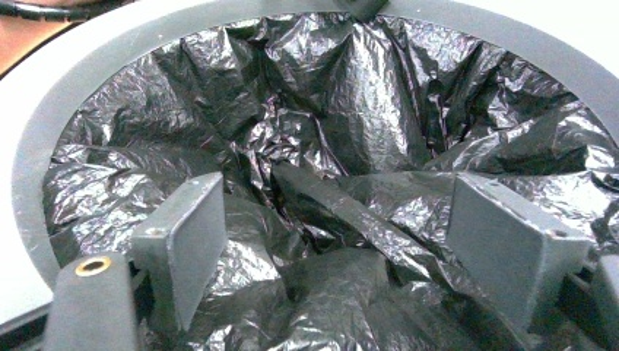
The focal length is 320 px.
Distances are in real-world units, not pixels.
[request] Please determine how far apart pixel (251, 146) and pixel (170, 234) are.
[reply] 17 centimeters
[request] Work out how far pixel (113, 186) is from pixel (467, 227).
[reply] 12 centimeters
[request] I wonder if pixel (113, 186) is further away from the camera than pixel (170, 234).
[reply] yes
[request] Given pixel (467, 227) and pixel (453, 81), return the one closer to the camera.
[reply] pixel (467, 227)
